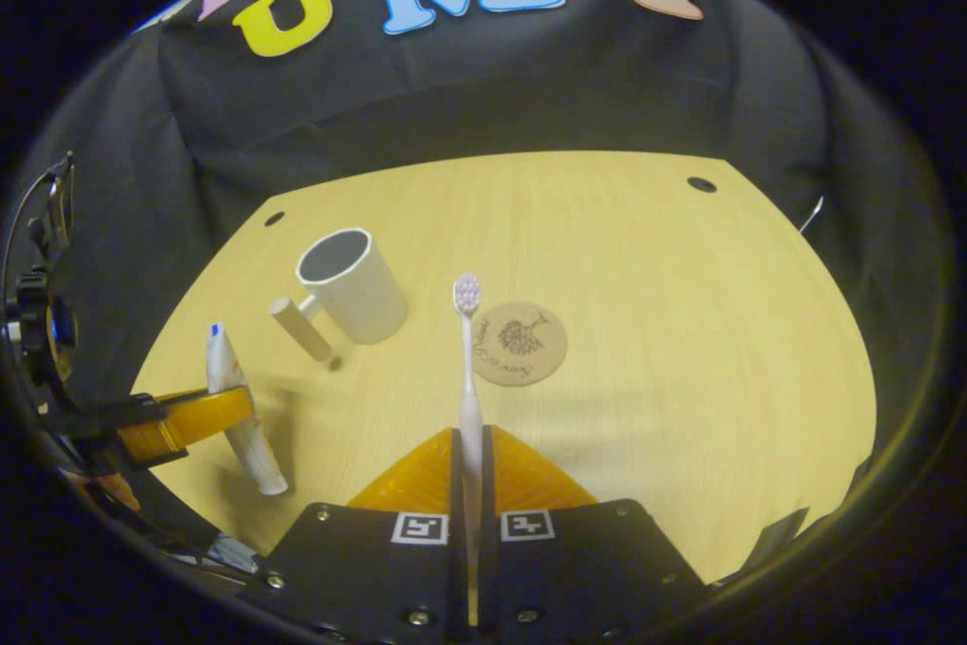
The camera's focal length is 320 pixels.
[request] What's the minimum gripper opening that fits around the round coaster in m? Just the number.
[reply] 0.09
[request] whats closer to the camera the toothpaste or the round coaster
[reply] toothpaste
